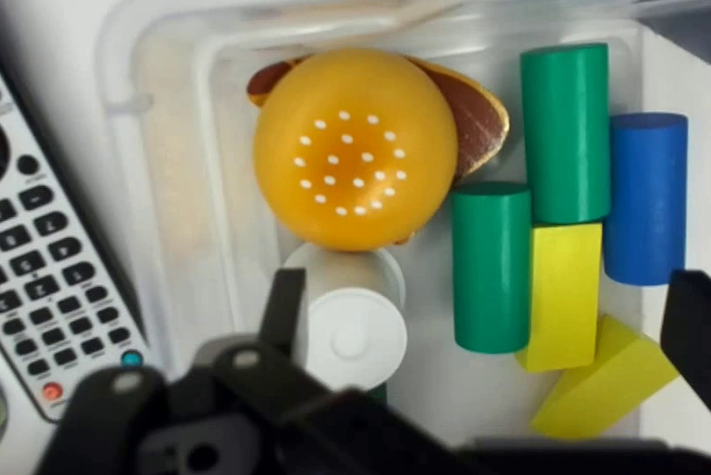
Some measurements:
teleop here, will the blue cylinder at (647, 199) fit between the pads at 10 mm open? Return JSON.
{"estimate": false}

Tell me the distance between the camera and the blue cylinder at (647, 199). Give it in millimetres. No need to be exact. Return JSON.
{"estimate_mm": 238}

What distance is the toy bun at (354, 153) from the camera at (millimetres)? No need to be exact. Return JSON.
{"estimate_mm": 210}

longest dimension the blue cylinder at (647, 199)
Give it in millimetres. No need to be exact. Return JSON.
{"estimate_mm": 64}

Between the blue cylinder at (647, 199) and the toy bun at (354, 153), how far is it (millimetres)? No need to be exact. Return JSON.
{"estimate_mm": 109}

